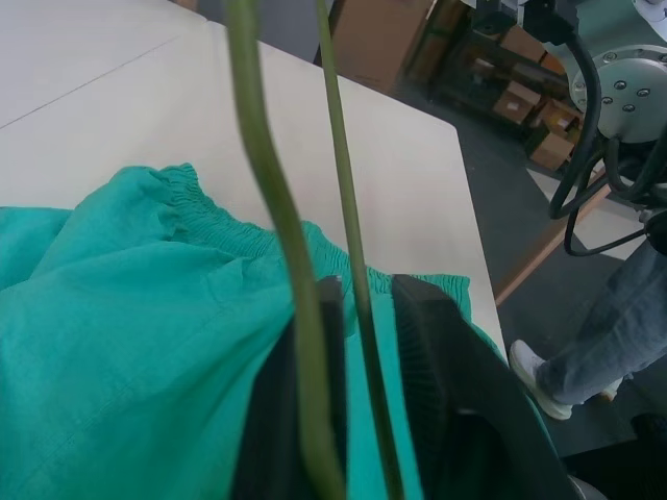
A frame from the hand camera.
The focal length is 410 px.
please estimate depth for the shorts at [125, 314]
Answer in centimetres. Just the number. 16.2
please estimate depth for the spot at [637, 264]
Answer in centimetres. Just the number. 100.5
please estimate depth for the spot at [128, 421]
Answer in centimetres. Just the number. 13.8
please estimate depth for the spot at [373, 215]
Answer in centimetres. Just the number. 36.7
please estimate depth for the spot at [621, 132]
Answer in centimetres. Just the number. 24.0
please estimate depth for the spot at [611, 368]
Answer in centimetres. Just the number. 109.0
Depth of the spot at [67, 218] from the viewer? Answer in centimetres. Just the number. 21.4
